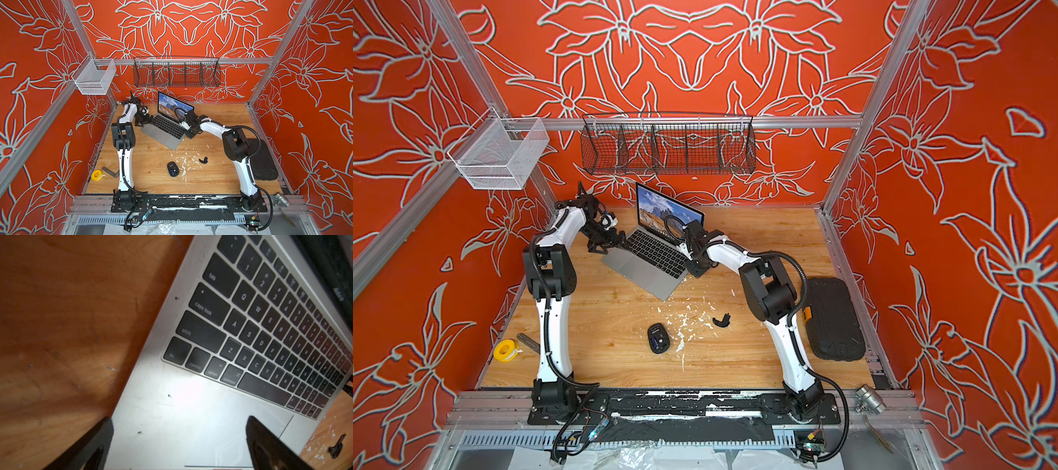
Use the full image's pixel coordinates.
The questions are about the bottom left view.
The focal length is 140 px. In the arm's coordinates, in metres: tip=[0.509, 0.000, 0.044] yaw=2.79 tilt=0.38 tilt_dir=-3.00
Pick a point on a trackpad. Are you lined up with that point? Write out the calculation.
Trackpad: pixel (223, 428)
Going straight down, the gripper lands at: (169, 405)
Error right in the picture ~ 0.058 m
Error up in the picture ~ -0.044 m
Picture right, in the arm's axes = (cos(yaw), sin(yaw)) = (cos(2.79), sin(2.79)) = (-0.939, 0.344)
Picture up, in the arm's axes = (-sin(yaw), cos(yaw)) = (-0.344, -0.939)
Move = error right * picture right + error up * picture up = 0.058 * (-0.939, 0.344) + (-0.044) * (-0.344, -0.939) = (-0.039, 0.061) m
New position = tip + move = (0.509, 0.000) + (-0.039, 0.061) = (0.470, 0.061) m
Distance to move = sqrt((-0.039)**2 + 0.061**2) = 0.072 m
Lined up (within 0.02 m)? 0.072 >= 0.02, so no
